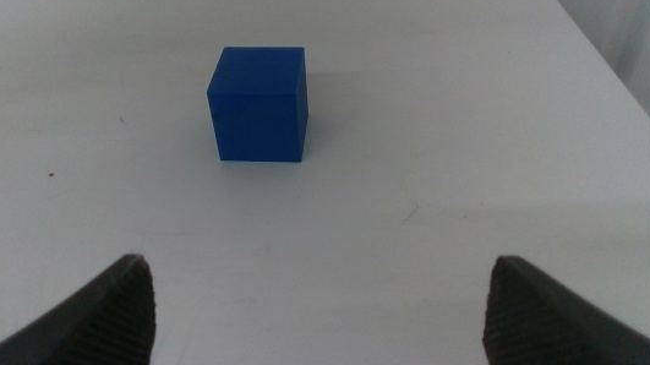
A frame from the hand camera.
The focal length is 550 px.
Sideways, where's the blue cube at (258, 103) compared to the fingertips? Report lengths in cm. left: 2.5
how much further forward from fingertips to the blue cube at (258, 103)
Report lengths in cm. 19.9
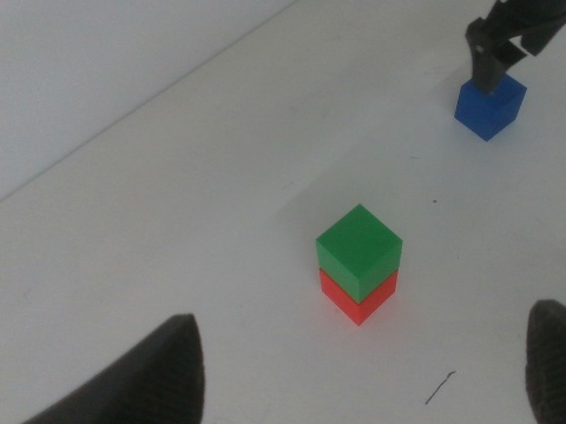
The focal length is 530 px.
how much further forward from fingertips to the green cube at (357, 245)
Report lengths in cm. 27.3
